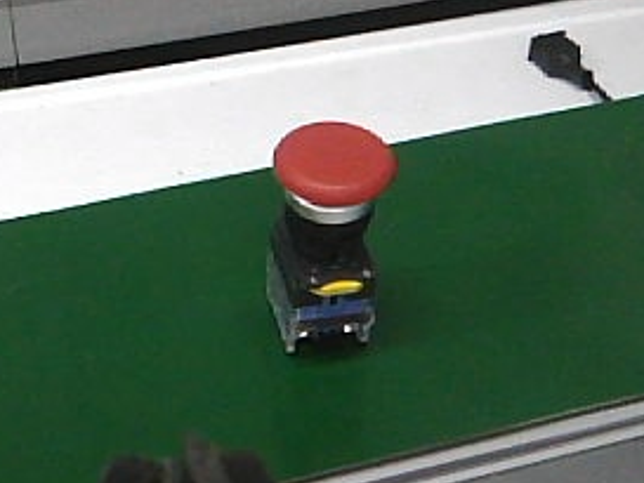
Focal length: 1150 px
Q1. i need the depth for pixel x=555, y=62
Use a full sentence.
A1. The camera sees pixel x=555, y=62 at a depth of 64.9 centimetres.

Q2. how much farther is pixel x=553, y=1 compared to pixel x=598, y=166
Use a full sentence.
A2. With pixel x=598, y=166 set to zero depth, pixel x=553, y=1 sits at 22.8 centimetres.

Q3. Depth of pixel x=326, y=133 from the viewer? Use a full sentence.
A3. In this image, the depth of pixel x=326, y=133 is roughly 36.2 centimetres.

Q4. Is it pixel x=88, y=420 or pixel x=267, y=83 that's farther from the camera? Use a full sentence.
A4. Measured from the camera, the farther of pixel x=88, y=420 and pixel x=267, y=83 is pixel x=267, y=83.

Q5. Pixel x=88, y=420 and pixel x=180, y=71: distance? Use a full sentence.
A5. Going straight from pixel x=88, y=420 to pixel x=180, y=71 covers 30.5 centimetres.

